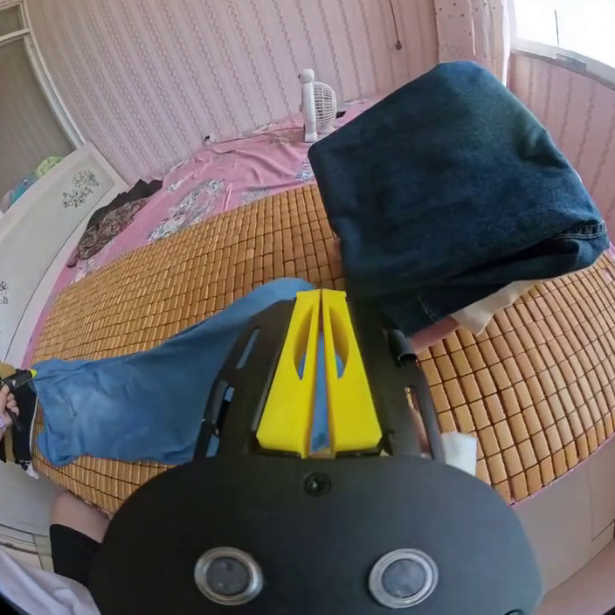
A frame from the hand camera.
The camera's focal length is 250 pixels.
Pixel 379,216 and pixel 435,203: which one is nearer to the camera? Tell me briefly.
Pixel 435,203 is closer.
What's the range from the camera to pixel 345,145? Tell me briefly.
Approximately 24.8 cm.
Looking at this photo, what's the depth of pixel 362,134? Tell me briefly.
About 23.5 cm.
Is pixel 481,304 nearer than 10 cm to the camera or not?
no
